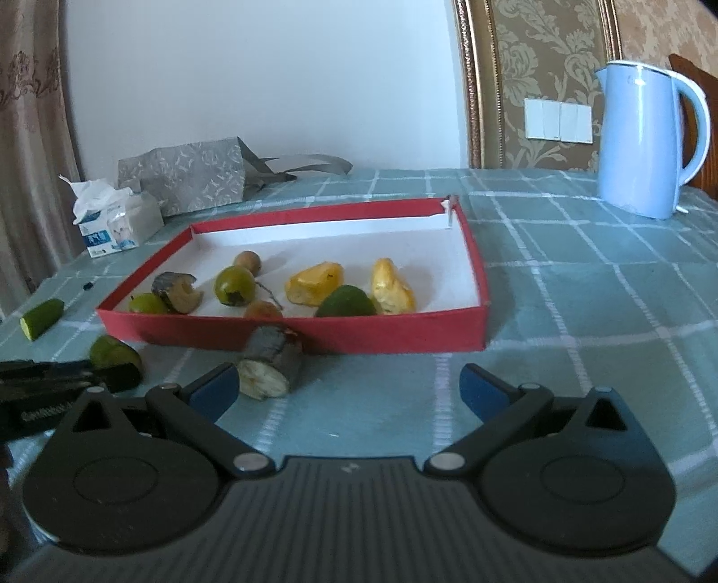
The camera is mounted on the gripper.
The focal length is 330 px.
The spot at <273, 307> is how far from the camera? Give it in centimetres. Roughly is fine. 23 cm
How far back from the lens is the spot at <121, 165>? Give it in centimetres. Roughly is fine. 54 cm
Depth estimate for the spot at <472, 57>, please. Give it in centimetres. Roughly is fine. 53 cm
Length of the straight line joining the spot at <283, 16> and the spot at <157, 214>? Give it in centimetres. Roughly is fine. 58 cm
